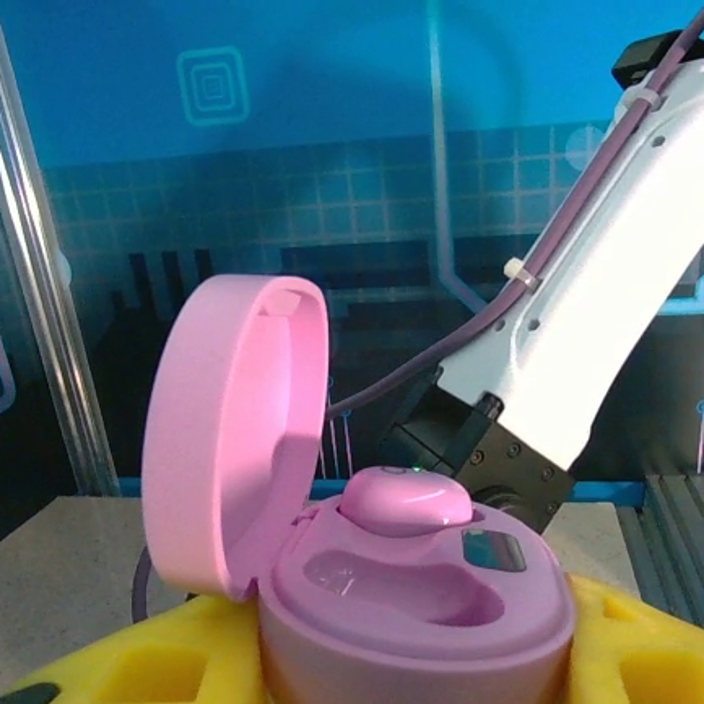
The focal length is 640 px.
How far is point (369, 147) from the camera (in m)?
0.682
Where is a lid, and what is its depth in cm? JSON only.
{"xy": [208, 478], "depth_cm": 6.1}
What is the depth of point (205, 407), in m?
0.062
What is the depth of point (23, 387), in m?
0.772
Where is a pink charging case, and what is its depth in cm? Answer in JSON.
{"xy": [462, 610], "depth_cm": 7.2}
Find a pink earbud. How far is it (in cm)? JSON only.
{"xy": [394, 503], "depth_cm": 8.3}
